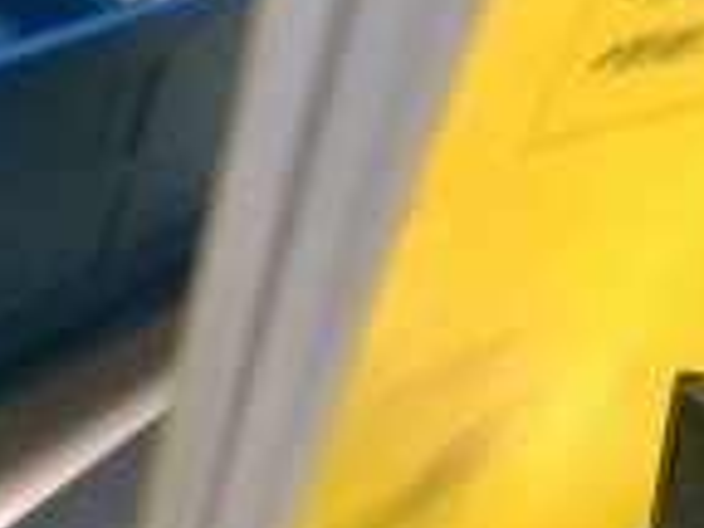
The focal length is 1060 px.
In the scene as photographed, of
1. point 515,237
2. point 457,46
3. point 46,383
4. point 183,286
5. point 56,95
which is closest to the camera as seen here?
point 457,46

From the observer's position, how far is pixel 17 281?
0.228 meters

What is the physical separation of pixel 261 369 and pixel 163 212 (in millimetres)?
173

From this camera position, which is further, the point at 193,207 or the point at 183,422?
the point at 193,207

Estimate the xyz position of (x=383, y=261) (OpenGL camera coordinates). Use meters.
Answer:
(0.002, 0.000, -0.091)

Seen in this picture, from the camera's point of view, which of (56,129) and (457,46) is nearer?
(457,46)

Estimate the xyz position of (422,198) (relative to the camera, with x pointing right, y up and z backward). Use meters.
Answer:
(0.005, 0.005, -0.089)

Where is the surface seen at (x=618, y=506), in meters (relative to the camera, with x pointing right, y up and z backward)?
(0.042, -0.039, -0.178)

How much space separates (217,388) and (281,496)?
13 millimetres

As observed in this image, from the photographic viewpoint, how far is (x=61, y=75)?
199 mm

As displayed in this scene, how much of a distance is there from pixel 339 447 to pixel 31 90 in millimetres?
118

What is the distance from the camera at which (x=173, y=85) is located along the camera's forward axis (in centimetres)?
23.7

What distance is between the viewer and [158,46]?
0.221 meters

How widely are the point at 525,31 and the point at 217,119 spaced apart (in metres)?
0.185

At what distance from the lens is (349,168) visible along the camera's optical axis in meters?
0.091

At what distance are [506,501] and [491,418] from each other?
0.076 feet

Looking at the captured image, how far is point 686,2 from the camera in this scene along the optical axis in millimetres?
100

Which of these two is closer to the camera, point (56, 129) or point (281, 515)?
point (281, 515)

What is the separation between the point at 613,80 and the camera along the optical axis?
99 mm

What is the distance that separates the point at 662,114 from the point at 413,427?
0.126ft

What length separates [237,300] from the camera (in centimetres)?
10.4

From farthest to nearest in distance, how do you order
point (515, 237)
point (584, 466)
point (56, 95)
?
point (56, 95) → point (584, 466) → point (515, 237)

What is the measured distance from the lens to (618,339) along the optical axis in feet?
0.446
